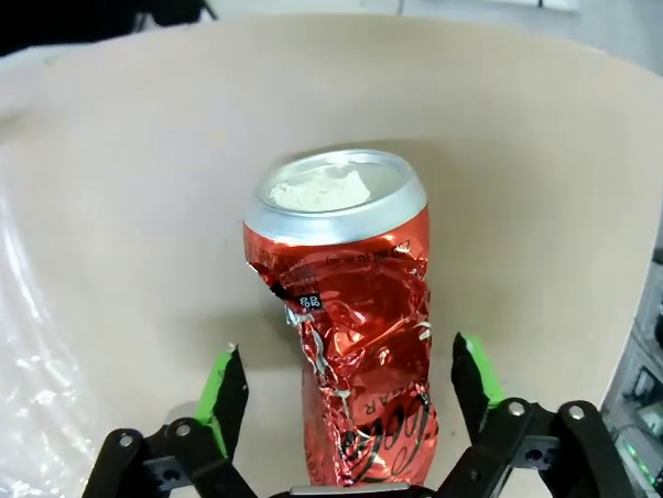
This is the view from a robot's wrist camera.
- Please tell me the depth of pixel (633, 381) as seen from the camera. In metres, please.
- That's 1.092 m.
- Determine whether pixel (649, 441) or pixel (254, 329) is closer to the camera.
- Pixel (254, 329) is closest.
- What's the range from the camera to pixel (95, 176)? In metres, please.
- 0.133 m.
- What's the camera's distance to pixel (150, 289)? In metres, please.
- Estimated at 0.149 m.
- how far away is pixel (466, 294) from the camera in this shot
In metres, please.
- Close to 0.154 m.
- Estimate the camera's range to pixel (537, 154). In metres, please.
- About 0.135 m from the camera.
